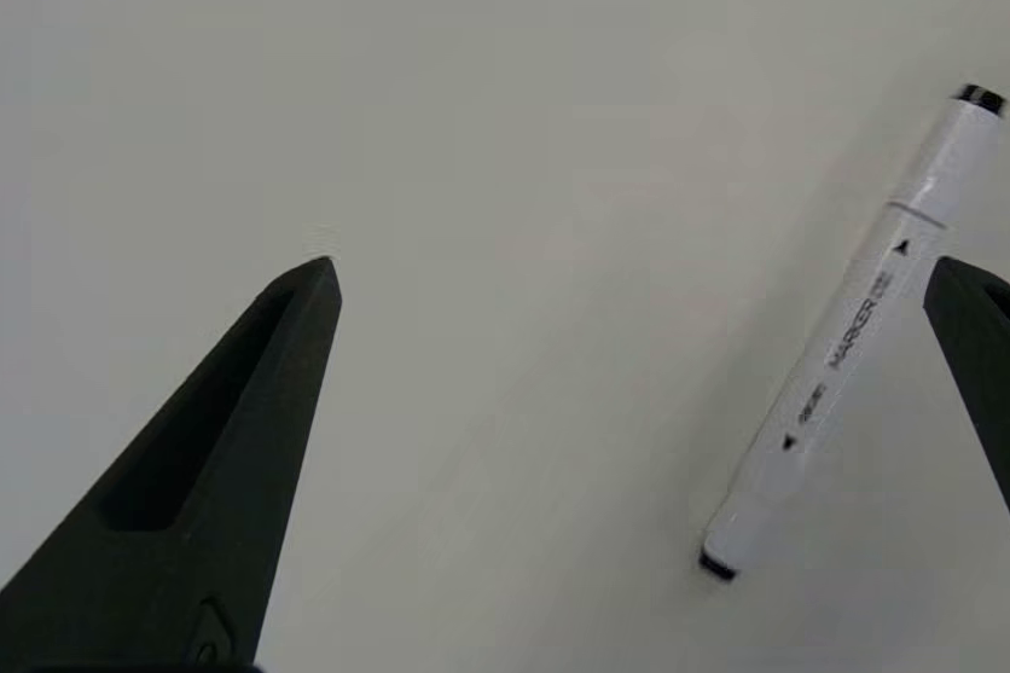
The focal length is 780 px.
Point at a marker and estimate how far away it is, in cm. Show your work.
Pixel: (903, 239)
Edges: (710, 572), (988, 91)
Size in pixels = sqrt((988 - 710)^2 + (572 - 91)^2) = 556 px
Physical size ≈ 15.7 cm
Depth = focal length * physical size / size in pixels = 780 * 15.7 / 556 = 22.0 cm
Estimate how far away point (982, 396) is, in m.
0.105
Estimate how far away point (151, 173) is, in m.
0.277
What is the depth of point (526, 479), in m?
0.253
